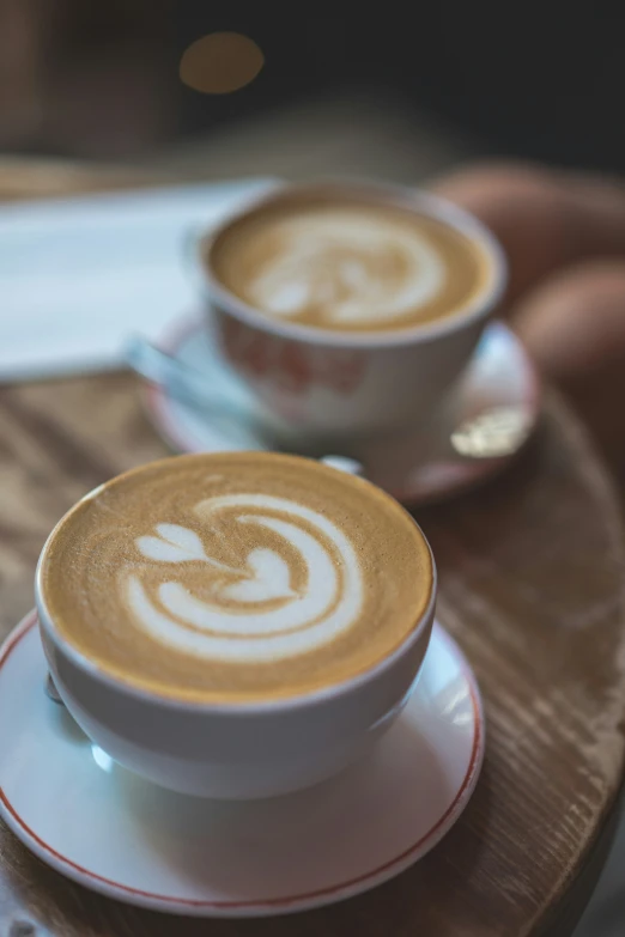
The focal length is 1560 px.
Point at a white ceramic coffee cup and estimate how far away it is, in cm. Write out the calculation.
Position in the image: (232, 729)
Edges: (74, 718), (390, 722)
Span in pixels = √((390 − 74)² + (722 − 718)²) = 316 px
Real span ≈ 8.0 cm
Depth = focal length × real span ÷ span in pixels = 1560 × 8.0 ÷ 316 = 39.5 cm
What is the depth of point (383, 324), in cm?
57.4
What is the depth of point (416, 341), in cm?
55.0
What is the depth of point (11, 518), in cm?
53.9
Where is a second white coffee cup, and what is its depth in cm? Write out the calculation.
Position in the image: (347, 361)
Edges: (237, 373), (503, 290)
Span in pixels = √((503 − 237)² + (373 − 290)²) = 279 px
Real span ≈ 10.2 cm
Depth = focal length × real span ÷ span in pixels = 1560 × 10.2 ÷ 279 = 57.0 cm
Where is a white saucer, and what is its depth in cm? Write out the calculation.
Position in the image: (402, 457)
Edges: (147, 403), (532, 429)
Span in pixels = √((532 − 147)² + (429 − 403)²) = 386 px
Real span ≈ 14.7 cm
Depth = focal length × real span ÷ span in pixels = 1560 × 14.7 ÷ 386 = 59.4 cm
